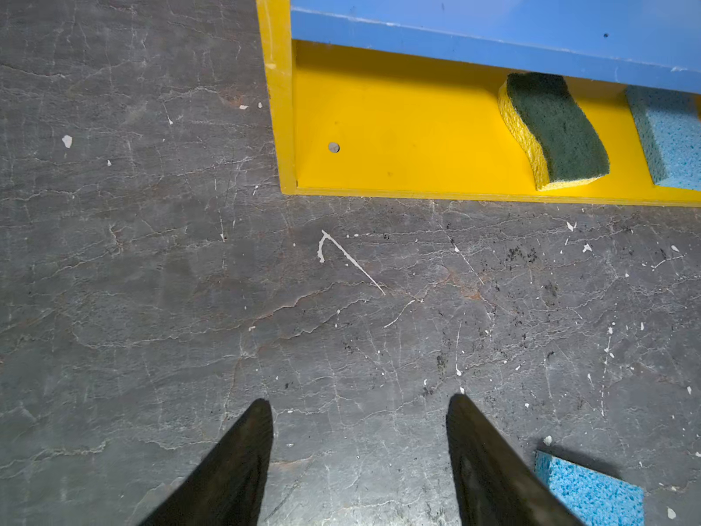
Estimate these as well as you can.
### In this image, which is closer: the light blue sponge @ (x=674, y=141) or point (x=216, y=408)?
point (x=216, y=408)

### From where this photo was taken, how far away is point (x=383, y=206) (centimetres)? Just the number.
25.5

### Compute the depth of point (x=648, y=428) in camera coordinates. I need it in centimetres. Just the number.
24.1

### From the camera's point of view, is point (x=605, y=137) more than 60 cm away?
no

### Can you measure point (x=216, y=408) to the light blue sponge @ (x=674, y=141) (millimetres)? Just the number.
489

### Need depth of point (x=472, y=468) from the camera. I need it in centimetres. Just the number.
7.9

